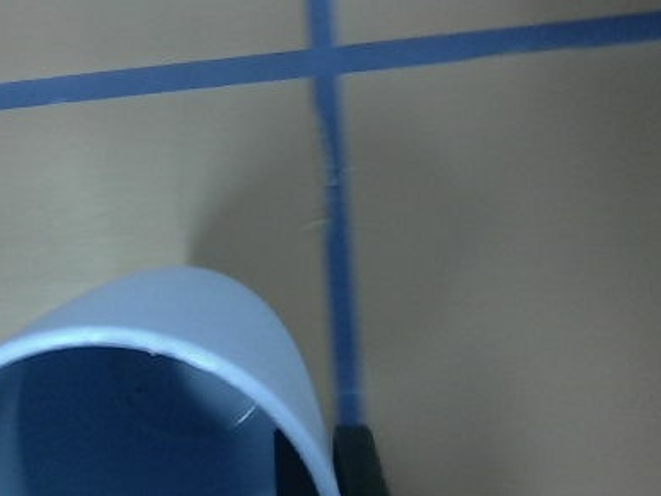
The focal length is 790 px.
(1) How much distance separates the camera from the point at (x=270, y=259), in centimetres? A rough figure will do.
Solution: 31cm
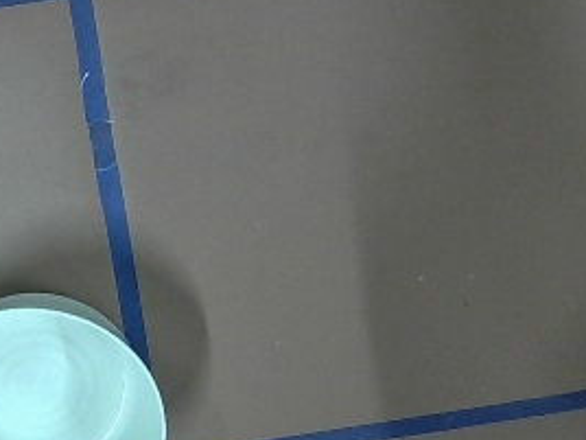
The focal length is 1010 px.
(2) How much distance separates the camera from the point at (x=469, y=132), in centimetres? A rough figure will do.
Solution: 47cm
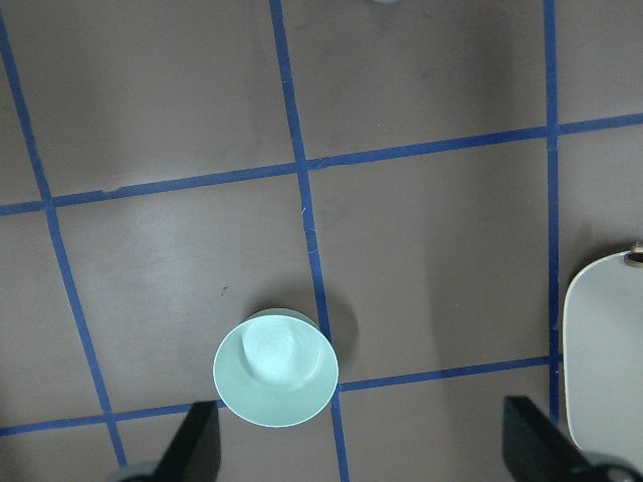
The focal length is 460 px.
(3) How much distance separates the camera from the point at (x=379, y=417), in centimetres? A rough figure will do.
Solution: 51cm
